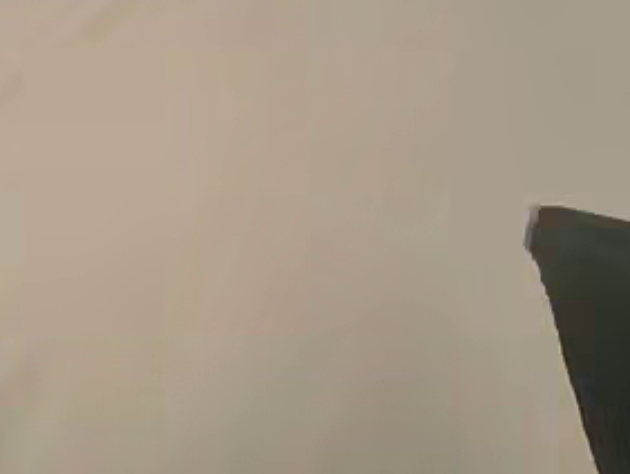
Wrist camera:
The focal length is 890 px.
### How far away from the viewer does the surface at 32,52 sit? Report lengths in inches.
roughly 9.9 inches

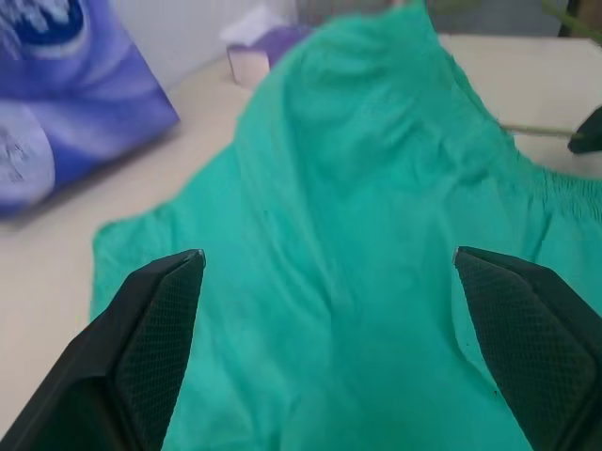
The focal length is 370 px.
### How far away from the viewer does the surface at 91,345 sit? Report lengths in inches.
roughly 2.4 inches

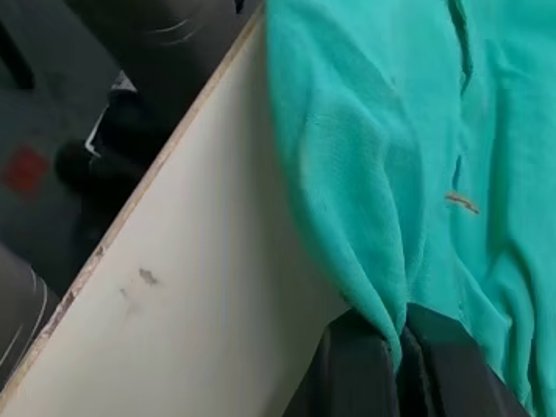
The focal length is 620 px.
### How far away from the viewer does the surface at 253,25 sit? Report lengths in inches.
roughly 4.3 inches

